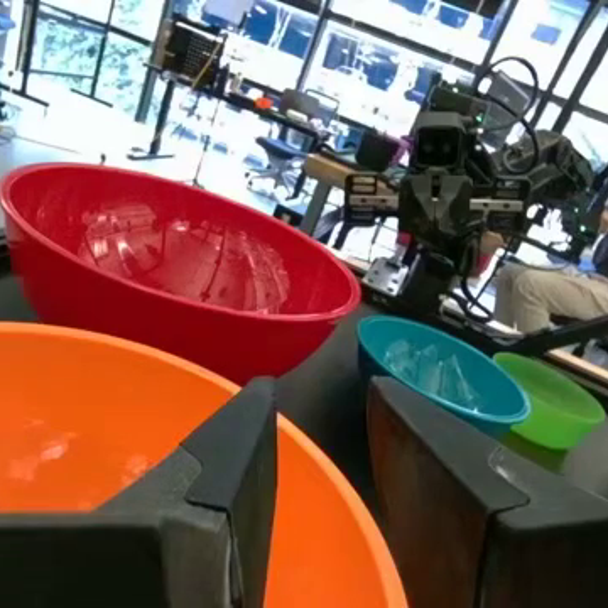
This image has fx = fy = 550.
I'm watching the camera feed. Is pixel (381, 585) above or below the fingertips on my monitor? Below
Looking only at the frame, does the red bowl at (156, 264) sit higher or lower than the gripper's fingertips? Higher
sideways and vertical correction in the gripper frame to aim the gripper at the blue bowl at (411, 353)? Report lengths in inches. right: 4.9 and down: 6.5
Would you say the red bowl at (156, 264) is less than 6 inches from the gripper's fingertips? Nope
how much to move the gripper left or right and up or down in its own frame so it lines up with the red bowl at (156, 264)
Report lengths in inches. left: 4.3 and down: 2.7
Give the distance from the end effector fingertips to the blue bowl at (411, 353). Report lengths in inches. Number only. 17.3
